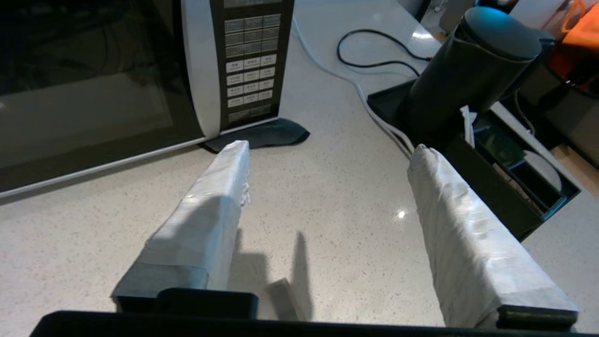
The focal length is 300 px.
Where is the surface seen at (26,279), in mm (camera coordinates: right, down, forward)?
(-324, 133, 356)

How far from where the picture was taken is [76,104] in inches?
11.90

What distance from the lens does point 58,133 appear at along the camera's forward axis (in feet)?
1.04

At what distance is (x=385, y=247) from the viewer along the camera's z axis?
0.43 metres

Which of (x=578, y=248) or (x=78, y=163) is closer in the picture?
(x=78, y=163)

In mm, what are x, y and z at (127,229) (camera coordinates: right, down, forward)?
(-228, 81, 400)

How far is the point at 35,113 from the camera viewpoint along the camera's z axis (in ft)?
0.95

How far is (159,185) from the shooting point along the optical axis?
17.29 inches

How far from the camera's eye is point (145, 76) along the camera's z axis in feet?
1.04

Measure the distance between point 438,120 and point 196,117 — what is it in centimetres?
37.7

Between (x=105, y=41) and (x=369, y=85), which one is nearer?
(x=105, y=41)

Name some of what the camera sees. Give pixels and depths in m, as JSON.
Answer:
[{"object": "boxy silver microwave", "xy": [140, 70], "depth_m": 0.308}]

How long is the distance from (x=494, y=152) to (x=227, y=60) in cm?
40.9

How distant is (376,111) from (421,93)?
84mm

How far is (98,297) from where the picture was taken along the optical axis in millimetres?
352

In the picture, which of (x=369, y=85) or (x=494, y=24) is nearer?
(x=494, y=24)

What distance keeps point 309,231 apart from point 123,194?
270mm

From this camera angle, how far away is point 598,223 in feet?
1.69
